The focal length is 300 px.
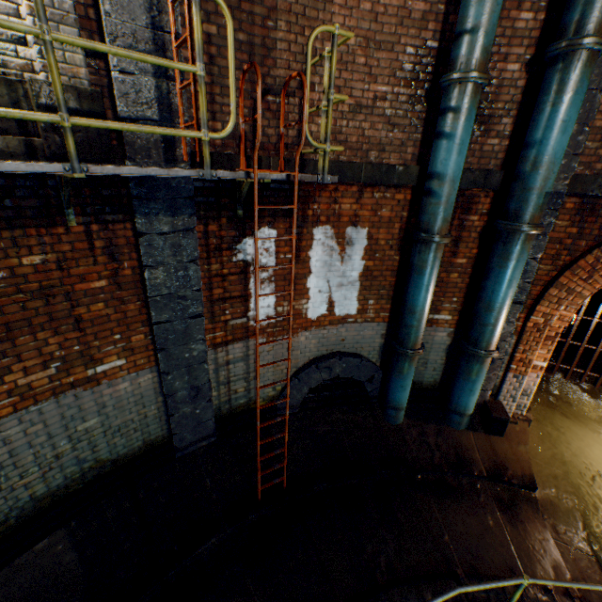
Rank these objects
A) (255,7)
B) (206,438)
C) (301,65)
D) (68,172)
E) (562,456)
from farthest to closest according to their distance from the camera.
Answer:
(562,456)
(206,438)
(301,65)
(255,7)
(68,172)

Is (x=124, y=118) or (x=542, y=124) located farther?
(x=542, y=124)

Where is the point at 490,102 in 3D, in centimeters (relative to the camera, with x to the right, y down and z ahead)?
(273, -285, 434)

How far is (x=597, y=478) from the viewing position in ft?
18.4

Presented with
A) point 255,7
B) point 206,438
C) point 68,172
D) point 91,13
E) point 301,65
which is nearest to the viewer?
point 68,172

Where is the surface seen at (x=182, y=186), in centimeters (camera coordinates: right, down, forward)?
(-137, -133, 351)

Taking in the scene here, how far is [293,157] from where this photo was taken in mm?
4176

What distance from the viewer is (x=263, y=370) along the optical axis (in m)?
5.39

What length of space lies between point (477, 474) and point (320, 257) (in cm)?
464

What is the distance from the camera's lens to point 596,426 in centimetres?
682

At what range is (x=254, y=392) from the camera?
18.0ft

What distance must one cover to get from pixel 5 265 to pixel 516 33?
667 cm

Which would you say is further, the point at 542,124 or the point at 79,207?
the point at 542,124

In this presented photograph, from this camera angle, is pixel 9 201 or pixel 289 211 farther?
pixel 289 211

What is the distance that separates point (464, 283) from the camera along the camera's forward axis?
5.43m

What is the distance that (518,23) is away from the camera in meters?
3.98

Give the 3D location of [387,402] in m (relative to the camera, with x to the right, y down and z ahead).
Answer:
(1.69, 1.98, 5.89)

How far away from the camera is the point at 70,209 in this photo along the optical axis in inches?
117

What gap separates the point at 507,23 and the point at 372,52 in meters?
1.84

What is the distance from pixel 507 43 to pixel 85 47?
16.5 ft

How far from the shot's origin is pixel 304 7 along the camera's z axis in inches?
140

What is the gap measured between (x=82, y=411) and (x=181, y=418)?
1.29 meters

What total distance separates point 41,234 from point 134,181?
103 centimetres
